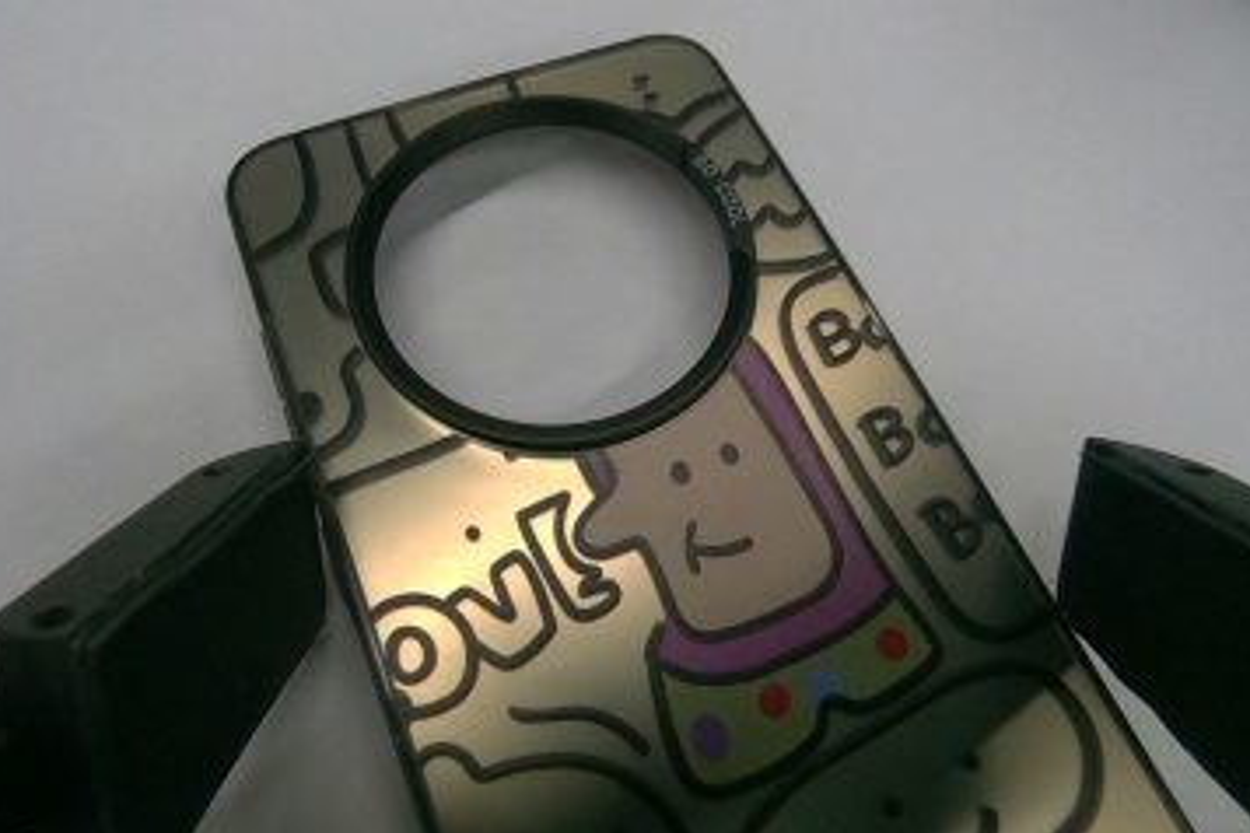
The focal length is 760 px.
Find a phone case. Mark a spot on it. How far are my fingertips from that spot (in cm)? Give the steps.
Where the fingertips would meet: at (674, 470), depth ≈ 11.4 cm
Phone case: at (709, 624), depth ≈ 8.9 cm
Ahead = object depth - fingertip depth = 8.9 - 11.4 = -2.5 cm
Right of the fingertips ≈ 0.2 cm
Down from the fingertips ≈ 1.7 cm
Total distance = √(ahead² + right² + down²) = √((-2.5)² + 0.2² + 1.7²) = 3.0 cm
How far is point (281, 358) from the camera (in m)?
0.099
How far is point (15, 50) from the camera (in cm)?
12.6
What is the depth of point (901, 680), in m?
0.088
